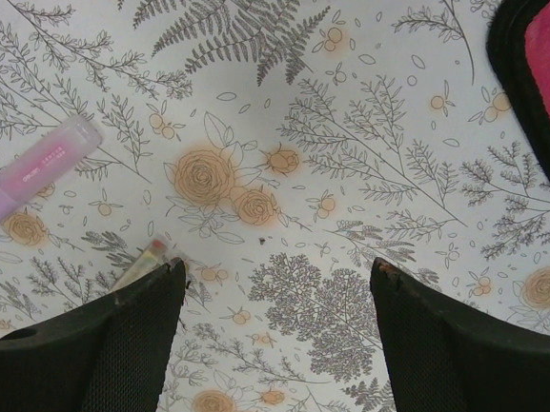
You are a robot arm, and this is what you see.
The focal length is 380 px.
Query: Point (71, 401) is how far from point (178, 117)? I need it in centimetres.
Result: Roughly 20 cm
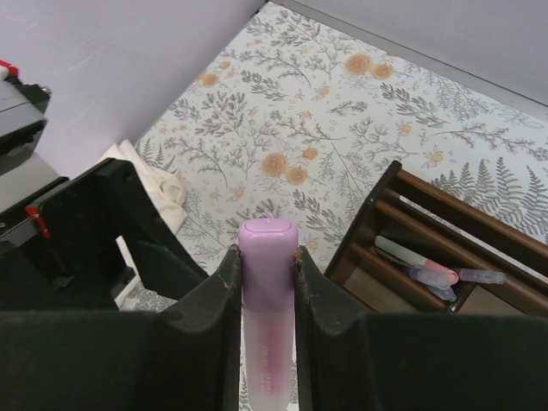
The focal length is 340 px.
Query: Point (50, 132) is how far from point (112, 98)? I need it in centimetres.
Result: Roughly 11 cm
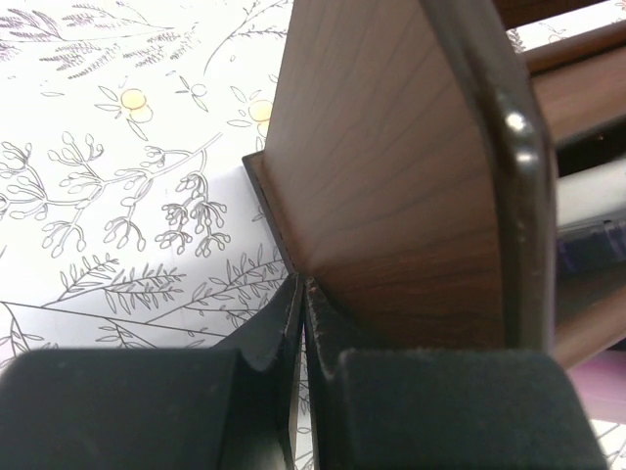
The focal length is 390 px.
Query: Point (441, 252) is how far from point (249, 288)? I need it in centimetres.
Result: Roughly 11 cm
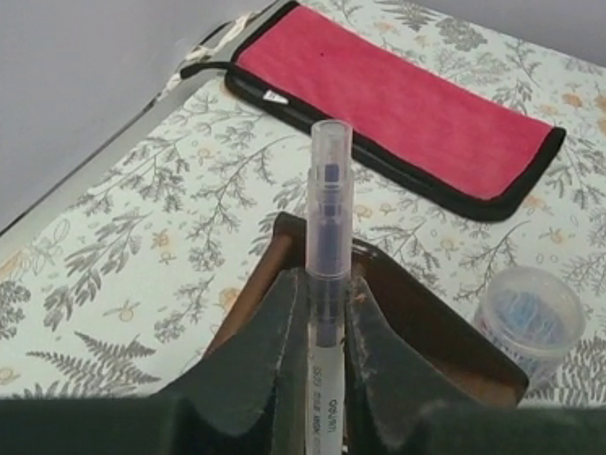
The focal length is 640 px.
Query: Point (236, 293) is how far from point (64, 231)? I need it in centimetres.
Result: Roughly 13 cm
